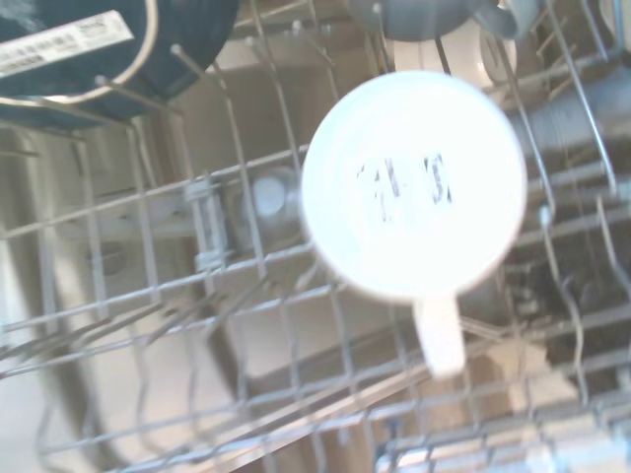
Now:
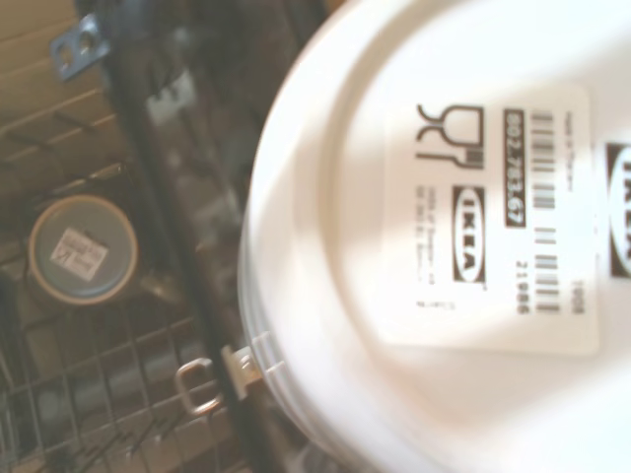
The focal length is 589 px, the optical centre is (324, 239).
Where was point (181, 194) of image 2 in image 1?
out of view
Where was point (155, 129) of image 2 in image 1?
out of view
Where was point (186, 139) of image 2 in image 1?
out of view
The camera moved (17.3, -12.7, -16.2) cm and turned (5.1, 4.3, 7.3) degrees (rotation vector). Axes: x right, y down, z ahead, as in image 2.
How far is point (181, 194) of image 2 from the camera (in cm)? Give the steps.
Same point in image 1: out of view, so can't triangulate
Depth ~ 30.1 cm
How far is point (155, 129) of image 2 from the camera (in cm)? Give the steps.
Same point in image 1: out of view, so can't triangulate
Depth ~ 30.2 cm
